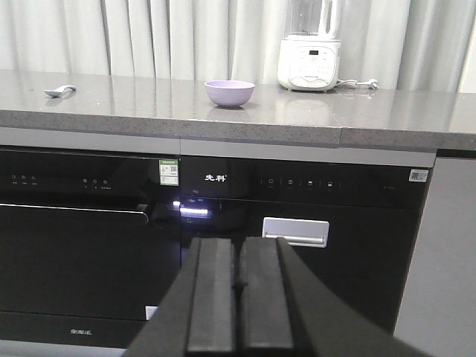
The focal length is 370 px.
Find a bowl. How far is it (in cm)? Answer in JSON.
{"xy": [229, 93], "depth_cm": 92.0}
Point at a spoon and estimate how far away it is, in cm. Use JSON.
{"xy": [58, 91], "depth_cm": 98.8}
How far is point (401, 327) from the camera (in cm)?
101.0
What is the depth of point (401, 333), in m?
1.02
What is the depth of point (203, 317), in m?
0.08
